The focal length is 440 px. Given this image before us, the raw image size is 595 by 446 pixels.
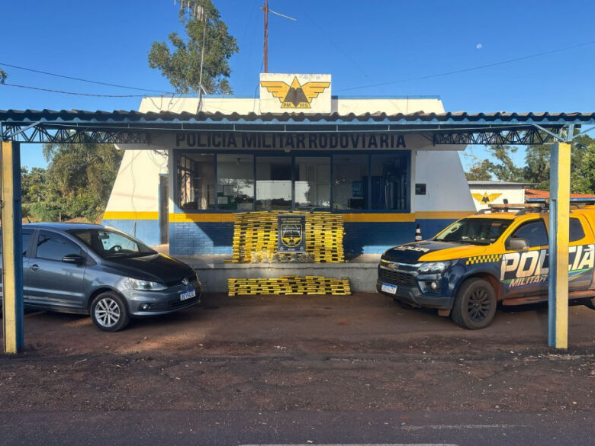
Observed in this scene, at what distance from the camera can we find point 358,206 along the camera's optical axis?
13.1 meters

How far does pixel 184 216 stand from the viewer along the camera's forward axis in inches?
500

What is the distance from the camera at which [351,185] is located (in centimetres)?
1309

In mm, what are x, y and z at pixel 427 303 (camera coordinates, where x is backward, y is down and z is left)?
(-6924, 1289, -2075)

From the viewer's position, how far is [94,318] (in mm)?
7013

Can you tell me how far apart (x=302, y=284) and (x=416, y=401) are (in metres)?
5.76

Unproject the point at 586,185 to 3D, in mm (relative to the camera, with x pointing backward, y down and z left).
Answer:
(-27107, -2358, -18200)

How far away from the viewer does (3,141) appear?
6.14 meters

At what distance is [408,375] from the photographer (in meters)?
5.10

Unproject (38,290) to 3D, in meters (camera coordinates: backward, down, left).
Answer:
(-7.29, 1.10, 4.24)

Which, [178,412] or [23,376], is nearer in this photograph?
[178,412]

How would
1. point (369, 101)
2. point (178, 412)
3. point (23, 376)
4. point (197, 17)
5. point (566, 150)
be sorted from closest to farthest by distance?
point (178, 412), point (23, 376), point (566, 150), point (369, 101), point (197, 17)

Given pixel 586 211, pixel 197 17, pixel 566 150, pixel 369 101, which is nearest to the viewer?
pixel 566 150

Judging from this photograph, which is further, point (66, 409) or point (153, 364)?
point (153, 364)

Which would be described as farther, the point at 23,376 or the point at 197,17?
the point at 197,17

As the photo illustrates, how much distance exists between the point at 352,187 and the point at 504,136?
4.37m

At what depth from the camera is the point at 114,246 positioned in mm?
7727

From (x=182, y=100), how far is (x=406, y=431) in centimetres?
1283

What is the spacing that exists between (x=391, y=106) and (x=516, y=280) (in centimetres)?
826

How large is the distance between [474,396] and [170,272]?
4974 mm

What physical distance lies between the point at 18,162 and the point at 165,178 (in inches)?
362

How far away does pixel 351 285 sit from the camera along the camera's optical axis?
10314mm

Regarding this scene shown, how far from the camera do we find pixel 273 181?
1294 centimetres
